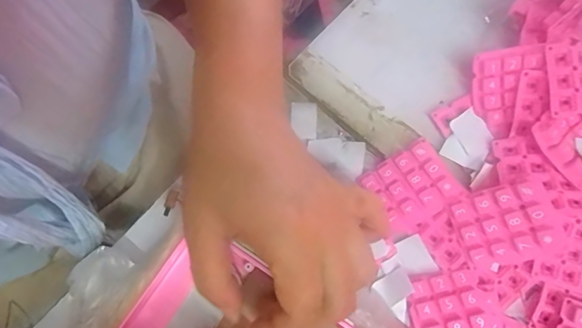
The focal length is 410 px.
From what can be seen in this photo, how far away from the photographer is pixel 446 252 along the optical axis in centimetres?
28.4

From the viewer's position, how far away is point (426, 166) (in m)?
0.285

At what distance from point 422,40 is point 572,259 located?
0.192 meters

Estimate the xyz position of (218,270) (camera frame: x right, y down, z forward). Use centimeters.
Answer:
(-3.7, 5.5, 20.8)

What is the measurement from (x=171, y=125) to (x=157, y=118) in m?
0.015

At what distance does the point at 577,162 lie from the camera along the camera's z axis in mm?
262

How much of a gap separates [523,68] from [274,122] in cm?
18.8

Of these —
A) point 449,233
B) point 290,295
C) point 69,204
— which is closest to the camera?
point 290,295

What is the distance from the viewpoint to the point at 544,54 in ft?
0.906

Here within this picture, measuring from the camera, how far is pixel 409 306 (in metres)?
0.281

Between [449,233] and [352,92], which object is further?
[352,92]

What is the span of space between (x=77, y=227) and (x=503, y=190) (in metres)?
0.285

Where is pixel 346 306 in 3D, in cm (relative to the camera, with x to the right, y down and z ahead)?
(2.9, 7.4, 21.0)

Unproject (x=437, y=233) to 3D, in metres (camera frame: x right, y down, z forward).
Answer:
(0.103, 0.049, 0.287)

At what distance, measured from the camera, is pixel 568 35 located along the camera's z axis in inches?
10.71

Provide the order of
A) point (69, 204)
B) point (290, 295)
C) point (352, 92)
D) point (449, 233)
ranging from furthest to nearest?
point (352, 92) > point (449, 233) > point (69, 204) > point (290, 295)

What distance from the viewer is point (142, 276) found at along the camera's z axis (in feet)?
0.848

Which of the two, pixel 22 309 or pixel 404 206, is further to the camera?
pixel 22 309

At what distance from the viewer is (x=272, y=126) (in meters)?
0.217

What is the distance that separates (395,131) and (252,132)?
14.3cm

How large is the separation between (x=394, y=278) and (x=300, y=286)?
0.392 ft

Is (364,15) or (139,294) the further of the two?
(364,15)

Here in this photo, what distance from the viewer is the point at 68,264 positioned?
1.168 feet
